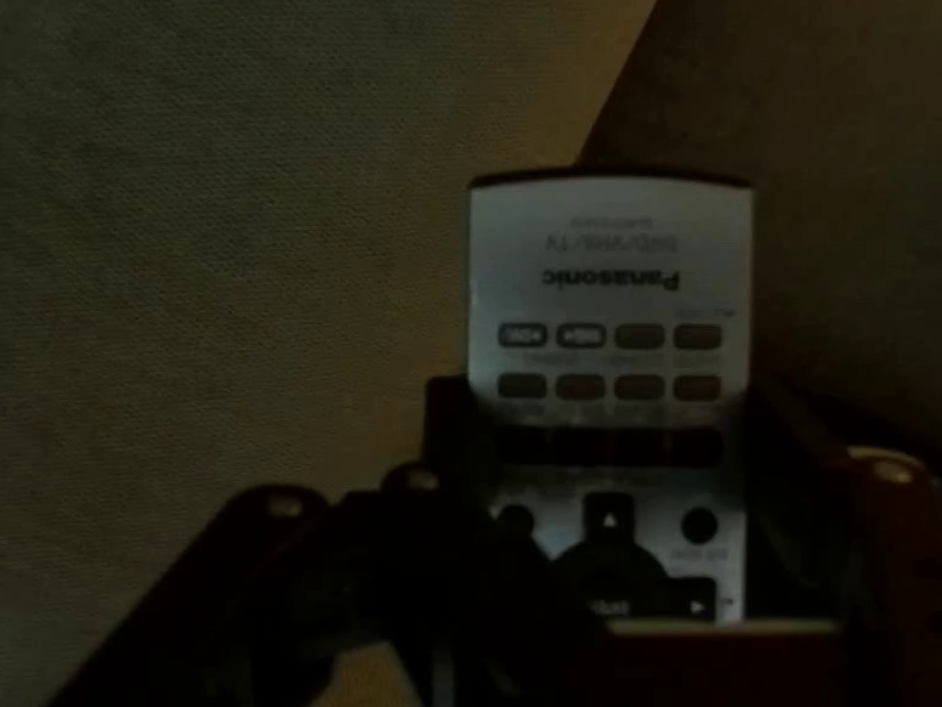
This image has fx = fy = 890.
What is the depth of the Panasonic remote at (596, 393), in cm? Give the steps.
True size ≈ 4.8 cm
Endpoints: (474, 392), (742, 396)
Size in the image = √((742 − 474)² + (396 − 392)²) = 268 px
Distance = focal length × true size ÷ size in the image = 890 × 4.8 ÷ 268 = 15.9 cm
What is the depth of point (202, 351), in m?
0.405
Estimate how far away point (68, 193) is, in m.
0.390
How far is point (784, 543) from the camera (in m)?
0.143
